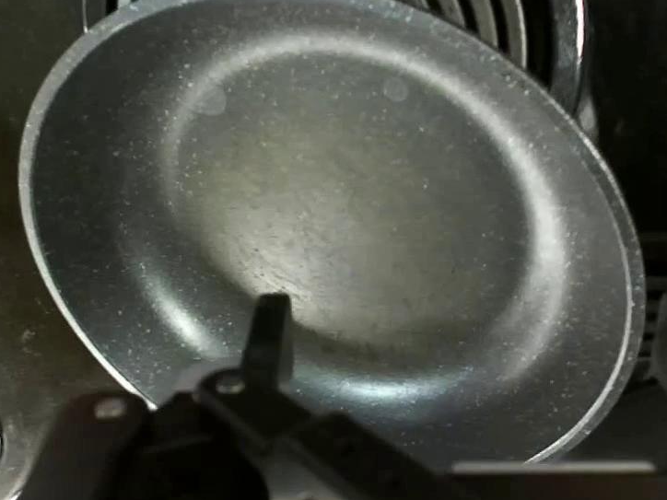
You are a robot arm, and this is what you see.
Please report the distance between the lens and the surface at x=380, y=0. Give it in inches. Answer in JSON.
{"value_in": 8.8}
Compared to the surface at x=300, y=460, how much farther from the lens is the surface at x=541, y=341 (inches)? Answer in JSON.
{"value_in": 8.9}
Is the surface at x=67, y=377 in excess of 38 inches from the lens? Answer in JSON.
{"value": false}
